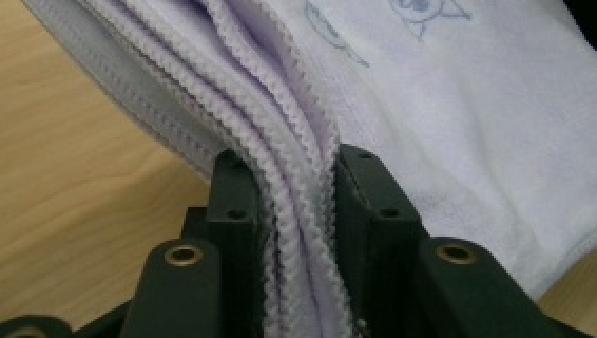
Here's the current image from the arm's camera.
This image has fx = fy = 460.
| distance from camera to the surface at (76, 212) | 9.4 inches |
| distance from camera to the surface at (399, 330) | 3.3 inches |
| distance from camera to the surface at (262, 307) | 3.4 inches |
| distance from camera to the surface at (340, 269) | 3.6 inches |
| distance from camera to the surface at (171, 49) | 3.5 inches |
| distance from camera to the surface at (378, 180) | 3.5 inches |
